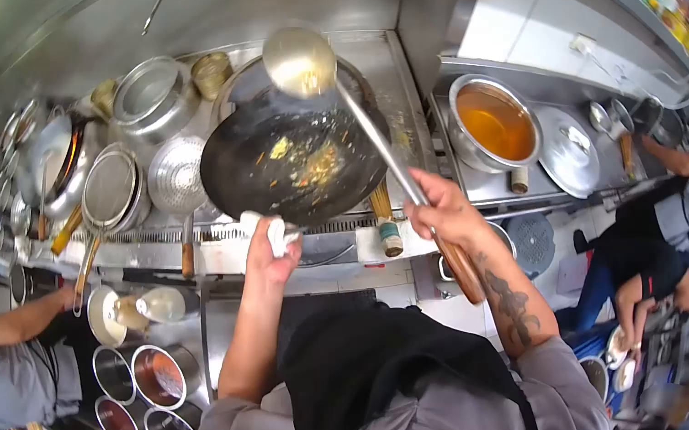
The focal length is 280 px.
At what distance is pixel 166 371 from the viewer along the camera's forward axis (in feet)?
1.85

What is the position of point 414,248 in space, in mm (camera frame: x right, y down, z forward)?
(178, 85, 702)

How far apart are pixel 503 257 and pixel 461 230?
7.8 cm

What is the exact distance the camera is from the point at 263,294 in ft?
1.34

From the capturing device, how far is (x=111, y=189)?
68.7 centimetres

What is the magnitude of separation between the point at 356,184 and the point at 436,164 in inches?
12.27

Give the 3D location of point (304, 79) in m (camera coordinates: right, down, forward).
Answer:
(-0.069, -0.241, 0.461)

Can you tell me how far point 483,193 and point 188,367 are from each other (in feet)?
3.08

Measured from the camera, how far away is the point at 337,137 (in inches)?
28.38

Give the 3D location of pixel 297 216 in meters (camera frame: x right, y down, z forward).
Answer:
(-0.100, 0.004, 0.598)

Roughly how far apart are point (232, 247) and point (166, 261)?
0.22 meters

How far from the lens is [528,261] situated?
1061mm

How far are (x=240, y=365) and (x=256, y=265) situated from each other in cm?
16.5

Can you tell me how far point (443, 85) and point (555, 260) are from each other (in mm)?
1513

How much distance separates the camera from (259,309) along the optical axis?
404mm

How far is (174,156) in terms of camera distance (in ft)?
2.59

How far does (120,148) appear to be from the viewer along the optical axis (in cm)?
67.9

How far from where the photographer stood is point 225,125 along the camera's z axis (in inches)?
25.69
